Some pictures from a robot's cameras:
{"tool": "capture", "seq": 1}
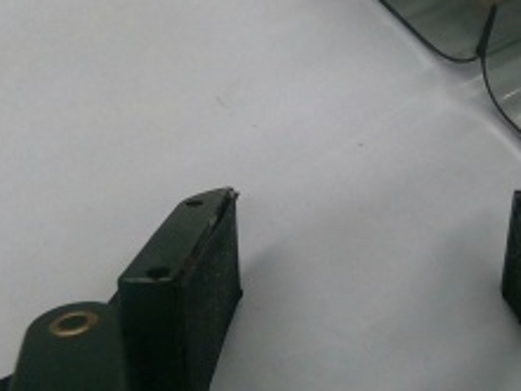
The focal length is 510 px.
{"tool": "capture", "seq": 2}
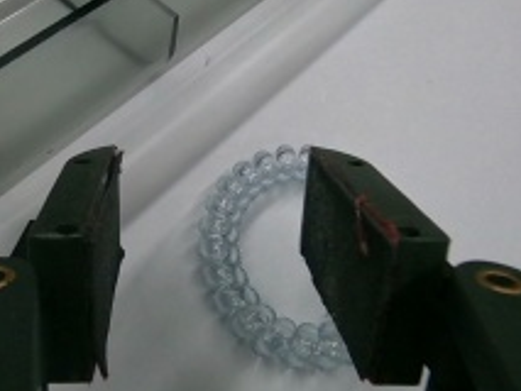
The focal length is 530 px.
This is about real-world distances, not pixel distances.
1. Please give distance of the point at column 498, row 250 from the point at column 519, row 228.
Around 1.0 cm.
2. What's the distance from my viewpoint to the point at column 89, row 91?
Around 11.3 cm.
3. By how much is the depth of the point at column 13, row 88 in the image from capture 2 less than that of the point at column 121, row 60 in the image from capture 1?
6.0 cm.
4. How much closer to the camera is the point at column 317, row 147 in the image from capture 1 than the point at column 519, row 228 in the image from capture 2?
2.1 cm.
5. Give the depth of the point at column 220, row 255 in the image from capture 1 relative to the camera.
Around 8.3 cm.
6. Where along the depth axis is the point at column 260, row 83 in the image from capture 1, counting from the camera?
Around 13.7 cm.
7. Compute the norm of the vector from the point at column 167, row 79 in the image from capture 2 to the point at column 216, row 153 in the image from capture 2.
Around 2.6 cm.
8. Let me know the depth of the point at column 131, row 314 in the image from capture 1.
Around 6.2 cm.
